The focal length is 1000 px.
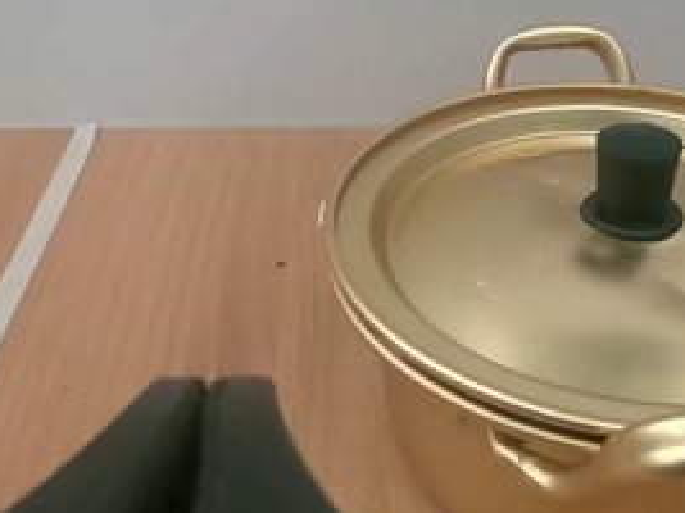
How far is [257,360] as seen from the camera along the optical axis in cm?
34.9

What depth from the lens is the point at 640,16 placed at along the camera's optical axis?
1.490 feet

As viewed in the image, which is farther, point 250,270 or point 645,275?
point 250,270

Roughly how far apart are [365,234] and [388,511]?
0.081m

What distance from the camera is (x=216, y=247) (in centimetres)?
40.8

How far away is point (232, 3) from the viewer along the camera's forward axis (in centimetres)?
45.9

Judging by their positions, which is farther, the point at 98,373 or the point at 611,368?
the point at 98,373

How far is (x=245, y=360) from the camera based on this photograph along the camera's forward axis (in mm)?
350

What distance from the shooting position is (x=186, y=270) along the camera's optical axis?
0.394 meters

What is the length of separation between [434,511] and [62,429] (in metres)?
0.121

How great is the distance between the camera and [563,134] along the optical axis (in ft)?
1.089

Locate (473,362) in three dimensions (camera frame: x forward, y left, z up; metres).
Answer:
(0.239, -0.031, -0.025)

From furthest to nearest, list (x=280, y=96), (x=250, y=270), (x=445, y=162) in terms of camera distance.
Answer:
(x=280, y=96)
(x=250, y=270)
(x=445, y=162)

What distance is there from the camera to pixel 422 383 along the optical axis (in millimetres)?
242

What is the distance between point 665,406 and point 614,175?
3.01 inches

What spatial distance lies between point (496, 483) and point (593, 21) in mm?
273

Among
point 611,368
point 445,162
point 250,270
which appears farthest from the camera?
point 250,270

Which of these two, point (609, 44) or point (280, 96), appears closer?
point (609, 44)

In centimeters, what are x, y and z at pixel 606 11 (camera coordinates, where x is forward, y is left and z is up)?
(45.3, -12.1, 11.3)

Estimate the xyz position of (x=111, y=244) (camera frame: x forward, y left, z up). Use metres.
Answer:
(0.411, 0.095, 0.005)

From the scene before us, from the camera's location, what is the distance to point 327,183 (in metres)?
0.448

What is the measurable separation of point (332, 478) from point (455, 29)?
24.0 cm

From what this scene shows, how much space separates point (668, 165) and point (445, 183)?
0.236ft
